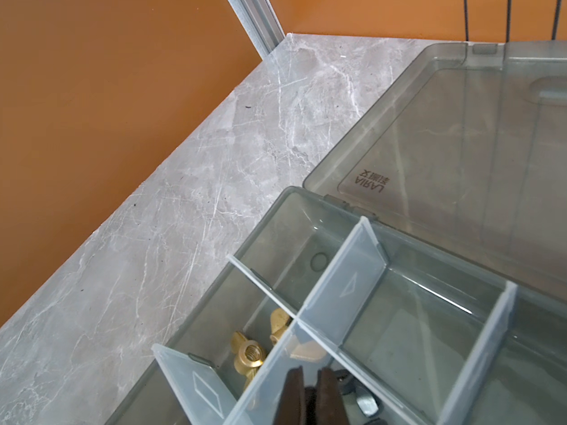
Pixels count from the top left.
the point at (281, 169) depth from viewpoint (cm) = 32.1
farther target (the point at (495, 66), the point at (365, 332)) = point at (495, 66)
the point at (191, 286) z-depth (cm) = 29.3
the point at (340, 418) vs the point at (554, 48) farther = point at (554, 48)
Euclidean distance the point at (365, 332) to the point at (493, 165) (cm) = 14.1
